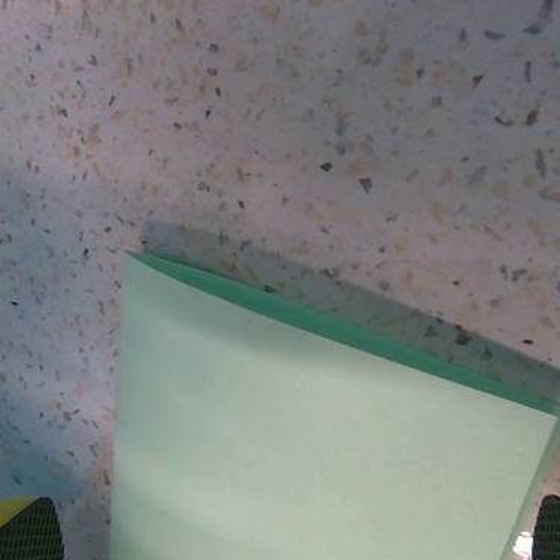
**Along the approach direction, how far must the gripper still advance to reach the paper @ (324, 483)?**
28 mm.

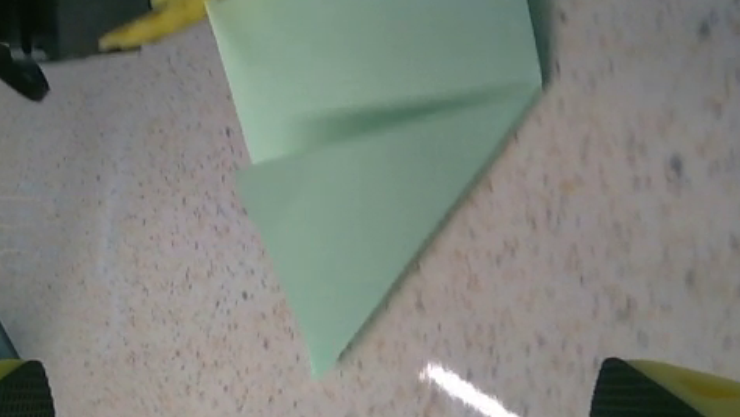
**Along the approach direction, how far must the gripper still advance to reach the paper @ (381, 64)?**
110 mm.

